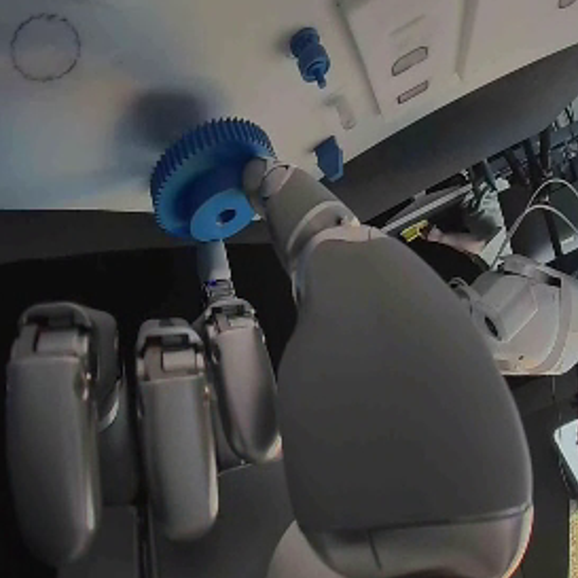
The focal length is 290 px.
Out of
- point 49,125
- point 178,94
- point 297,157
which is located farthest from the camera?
point 297,157

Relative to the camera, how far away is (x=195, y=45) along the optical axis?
0.295ft

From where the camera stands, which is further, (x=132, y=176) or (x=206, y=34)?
(x=132, y=176)

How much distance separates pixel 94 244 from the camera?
19.2 centimetres

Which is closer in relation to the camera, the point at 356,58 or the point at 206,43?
the point at 206,43

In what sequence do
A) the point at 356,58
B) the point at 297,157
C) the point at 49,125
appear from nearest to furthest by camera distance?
the point at 49,125 < the point at 356,58 < the point at 297,157

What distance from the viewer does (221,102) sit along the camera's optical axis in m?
0.126

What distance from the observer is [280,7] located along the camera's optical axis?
0.292ft

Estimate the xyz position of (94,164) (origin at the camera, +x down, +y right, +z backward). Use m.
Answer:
(-0.050, -0.097, -0.118)

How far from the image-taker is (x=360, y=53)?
0.386 ft

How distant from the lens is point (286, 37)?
10.4 centimetres

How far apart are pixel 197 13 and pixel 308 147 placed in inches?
5.46

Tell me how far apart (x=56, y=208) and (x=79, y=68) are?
8.6 centimetres

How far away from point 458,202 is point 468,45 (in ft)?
4.987

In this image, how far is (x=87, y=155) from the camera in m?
0.110

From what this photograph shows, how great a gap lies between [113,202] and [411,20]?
0.601 feet

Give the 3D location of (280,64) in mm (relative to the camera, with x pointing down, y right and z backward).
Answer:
(-85, -4, -118)

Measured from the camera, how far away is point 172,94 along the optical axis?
10.7 cm

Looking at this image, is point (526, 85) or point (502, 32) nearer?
point (502, 32)

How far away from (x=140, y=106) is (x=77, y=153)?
0.036 metres

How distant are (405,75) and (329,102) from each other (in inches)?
1.92

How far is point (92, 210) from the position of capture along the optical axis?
15.0 cm

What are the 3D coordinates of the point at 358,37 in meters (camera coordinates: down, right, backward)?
(-0.090, 0.031, -0.106)
